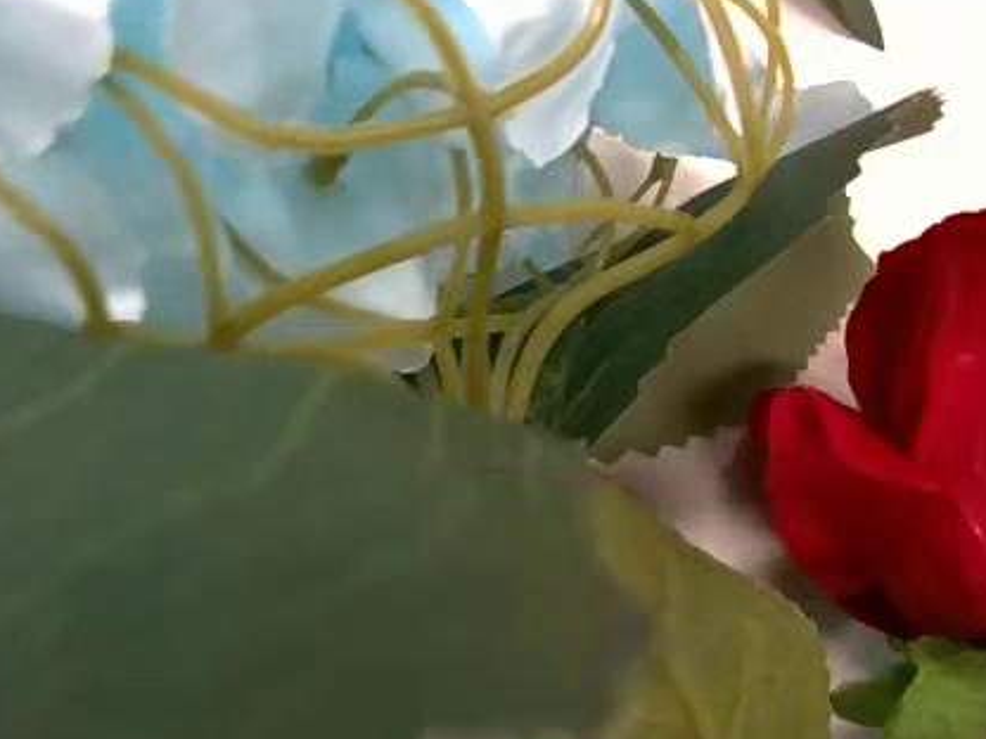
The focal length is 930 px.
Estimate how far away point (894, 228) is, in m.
0.190
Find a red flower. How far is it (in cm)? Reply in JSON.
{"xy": [975, 458], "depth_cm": 10.4}
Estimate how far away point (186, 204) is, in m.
0.071
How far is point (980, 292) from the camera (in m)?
0.109
